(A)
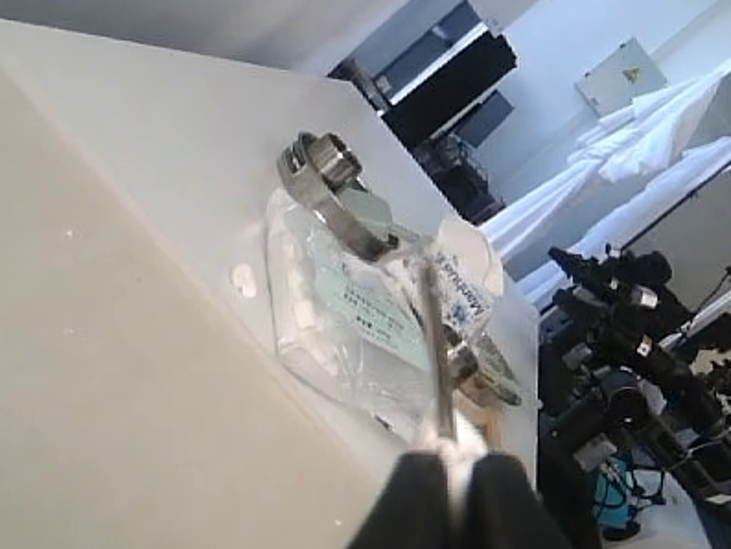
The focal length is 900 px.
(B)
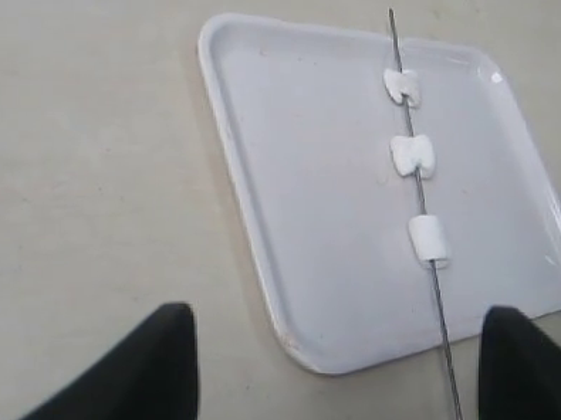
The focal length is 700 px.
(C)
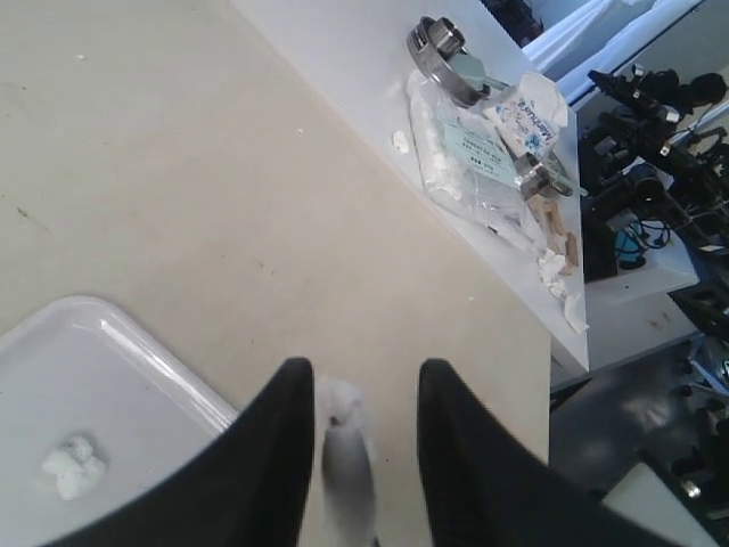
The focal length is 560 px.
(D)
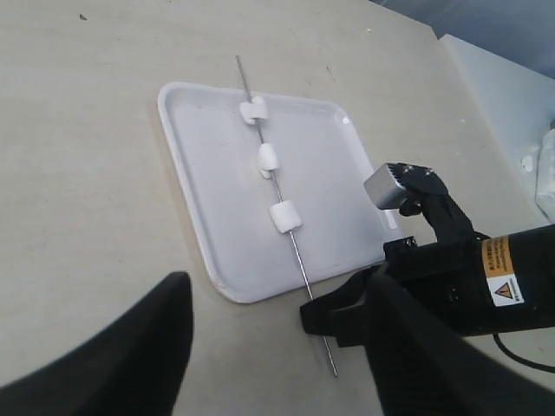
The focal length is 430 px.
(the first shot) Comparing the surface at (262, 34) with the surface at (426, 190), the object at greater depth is the surface at (426, 190).
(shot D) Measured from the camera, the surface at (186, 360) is 0.11 meters away.
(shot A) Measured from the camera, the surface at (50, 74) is 0.86 meters away.
